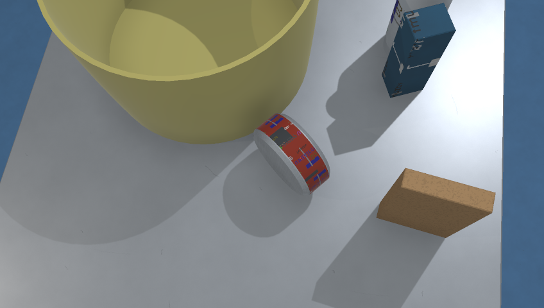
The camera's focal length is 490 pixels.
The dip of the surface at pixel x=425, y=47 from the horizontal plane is 90°.
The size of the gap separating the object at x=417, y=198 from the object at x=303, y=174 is 58 millimetres.
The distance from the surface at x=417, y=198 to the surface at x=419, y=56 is 148 millimetres.
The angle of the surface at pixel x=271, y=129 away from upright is 58°.
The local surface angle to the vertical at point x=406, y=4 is 1°.
